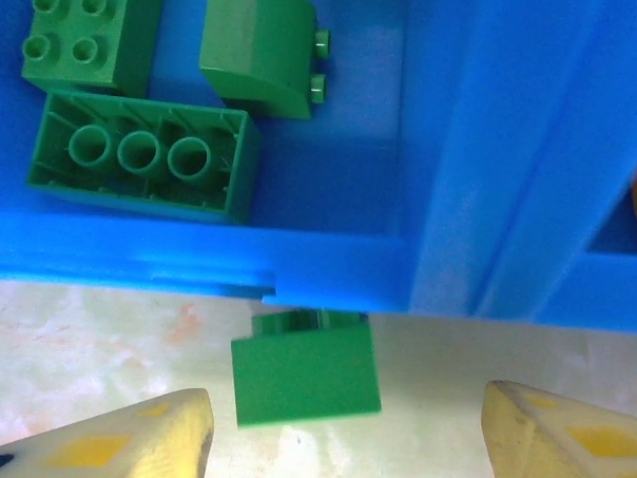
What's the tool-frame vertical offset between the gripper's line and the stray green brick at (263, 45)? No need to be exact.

7 centimeters up

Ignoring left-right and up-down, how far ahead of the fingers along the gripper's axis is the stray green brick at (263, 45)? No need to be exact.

6 centimeters

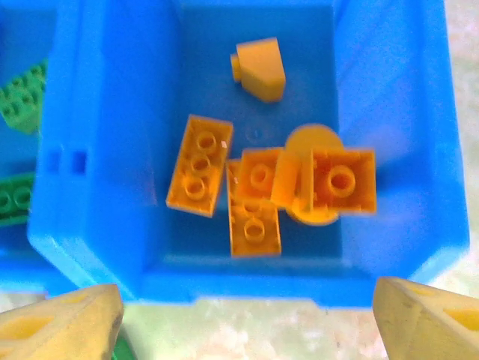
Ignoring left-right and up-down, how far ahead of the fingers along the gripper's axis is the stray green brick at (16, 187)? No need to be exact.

11 centimeters

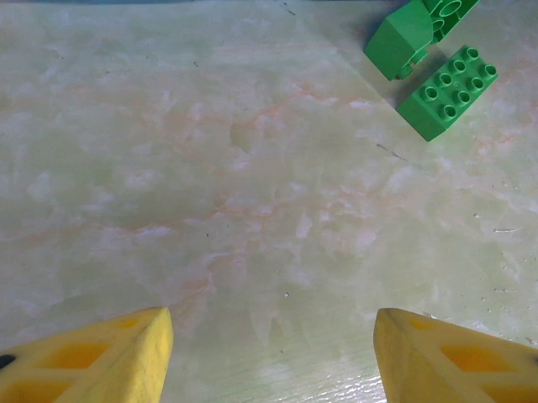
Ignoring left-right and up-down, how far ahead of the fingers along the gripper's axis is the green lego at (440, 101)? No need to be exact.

14 centimeters

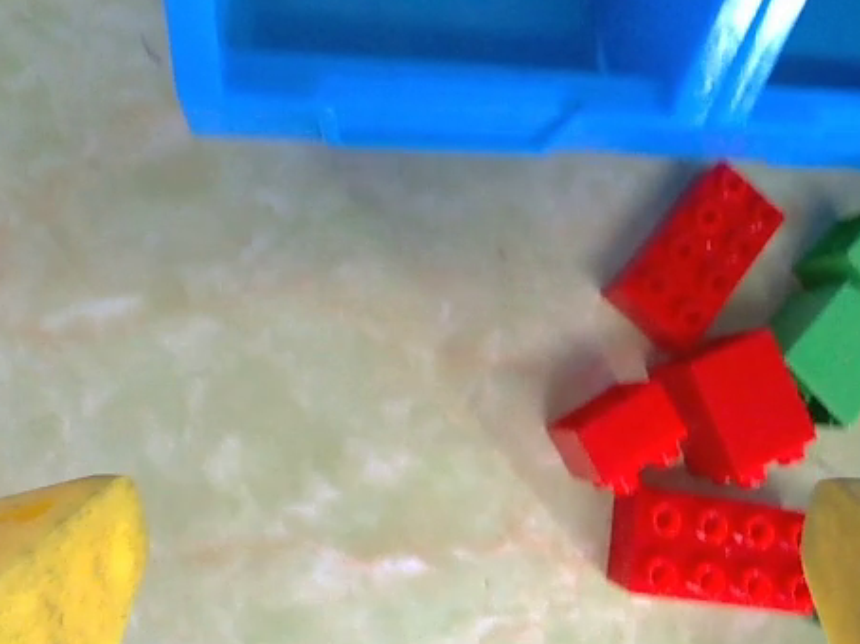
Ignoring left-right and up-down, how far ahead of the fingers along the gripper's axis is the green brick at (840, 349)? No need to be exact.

13 centimeters

